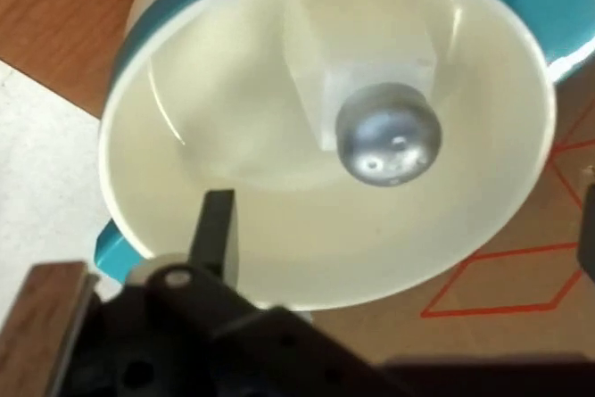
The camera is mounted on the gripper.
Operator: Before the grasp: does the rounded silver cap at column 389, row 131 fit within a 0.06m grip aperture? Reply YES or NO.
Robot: YES.
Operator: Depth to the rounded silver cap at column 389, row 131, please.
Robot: Roughly 15.1cm.
